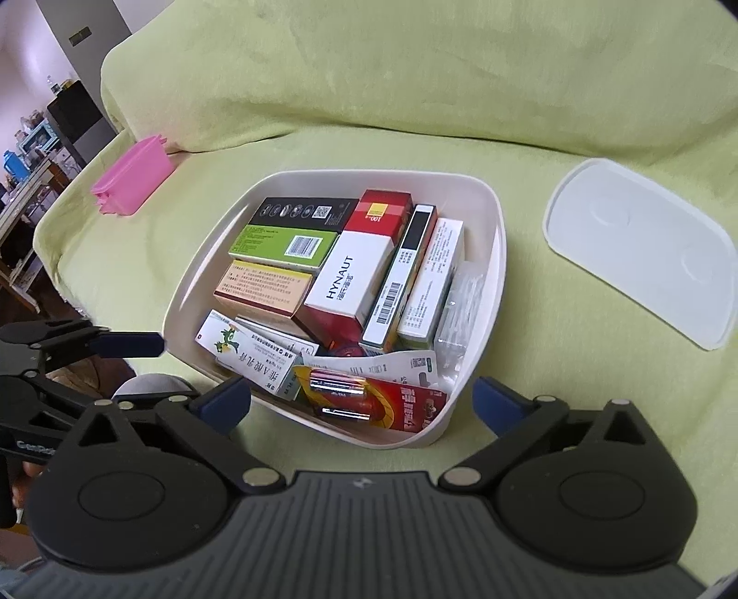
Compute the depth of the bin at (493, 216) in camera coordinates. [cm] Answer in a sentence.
The range from the camera to the bin at (493, 216) is 26.3 centimetres.
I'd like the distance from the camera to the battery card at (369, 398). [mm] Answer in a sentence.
The battery card at (369, 398) is at a depth of 251 millimetres.
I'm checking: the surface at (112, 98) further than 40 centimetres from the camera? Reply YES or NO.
YES
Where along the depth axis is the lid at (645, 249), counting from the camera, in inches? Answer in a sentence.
The range from the camera to the lid at (645, 249) is 11.9 inches.
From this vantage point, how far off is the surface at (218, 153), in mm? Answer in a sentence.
The camera is separated from the surface at (218, 153) by 798 millimetres.
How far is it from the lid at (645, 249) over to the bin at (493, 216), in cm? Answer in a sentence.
As the crow flies, the lid at (645, 249) to the bin at (493, 216) is 23.1 centimetres.
